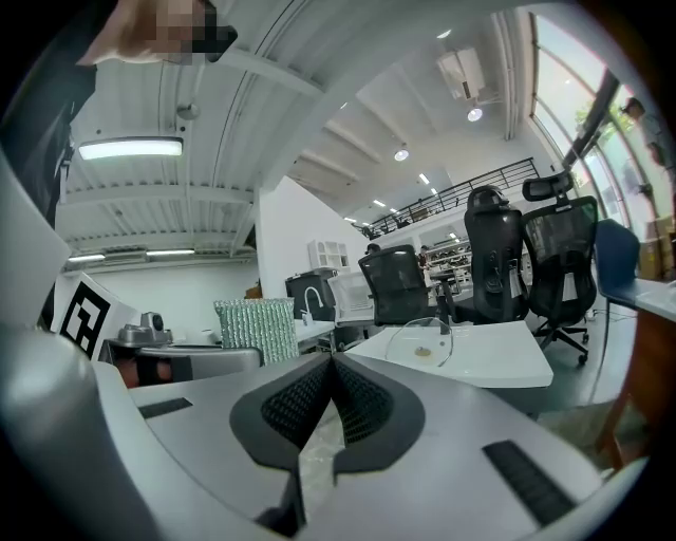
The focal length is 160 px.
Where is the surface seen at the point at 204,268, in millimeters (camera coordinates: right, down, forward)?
(-3447, -106, 3530)

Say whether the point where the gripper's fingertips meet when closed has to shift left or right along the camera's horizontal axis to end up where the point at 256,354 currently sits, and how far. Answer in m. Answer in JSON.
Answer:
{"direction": "left", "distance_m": 0.066}

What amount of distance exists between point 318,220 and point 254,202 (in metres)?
1.677

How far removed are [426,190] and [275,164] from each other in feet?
19.869

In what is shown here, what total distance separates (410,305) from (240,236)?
3.721m

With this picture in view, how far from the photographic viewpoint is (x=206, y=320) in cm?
328.2

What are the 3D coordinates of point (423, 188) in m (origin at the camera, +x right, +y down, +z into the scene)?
(3.503, -3.351, 5.434)

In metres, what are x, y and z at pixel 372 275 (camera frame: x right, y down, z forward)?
(0.316, 0.020, 1.323)

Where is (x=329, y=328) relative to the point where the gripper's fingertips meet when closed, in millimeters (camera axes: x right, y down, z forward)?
(-41, 408, 1183)

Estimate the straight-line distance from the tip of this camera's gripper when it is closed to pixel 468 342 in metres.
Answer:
0.708

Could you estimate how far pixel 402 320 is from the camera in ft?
3.725

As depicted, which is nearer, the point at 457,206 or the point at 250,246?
the point at 250,246

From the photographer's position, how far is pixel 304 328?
4.417ft

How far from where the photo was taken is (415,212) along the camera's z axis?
19.479ft

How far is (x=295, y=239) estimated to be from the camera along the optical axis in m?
2.948

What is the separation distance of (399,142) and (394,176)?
132.6 cm

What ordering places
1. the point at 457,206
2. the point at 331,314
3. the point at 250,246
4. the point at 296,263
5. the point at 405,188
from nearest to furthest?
the point at 331,314 → the point at 296,263 → the point at 250,246 → the point at 457,206 → the point at 405,188

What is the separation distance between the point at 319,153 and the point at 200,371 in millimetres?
6143

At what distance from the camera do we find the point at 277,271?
2.096m

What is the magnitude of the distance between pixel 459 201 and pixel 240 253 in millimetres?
7686

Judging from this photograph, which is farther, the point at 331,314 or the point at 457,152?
the point at 457,152

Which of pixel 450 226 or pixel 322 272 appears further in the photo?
pixel 450 226

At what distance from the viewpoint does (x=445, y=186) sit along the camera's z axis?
16.419ft

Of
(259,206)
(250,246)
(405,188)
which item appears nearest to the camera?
(259,206)

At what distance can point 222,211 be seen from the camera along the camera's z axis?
262.8 cm

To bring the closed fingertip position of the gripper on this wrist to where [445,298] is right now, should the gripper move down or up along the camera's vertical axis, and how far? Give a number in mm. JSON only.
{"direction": "down", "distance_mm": 62}

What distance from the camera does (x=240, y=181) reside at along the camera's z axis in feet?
6.714
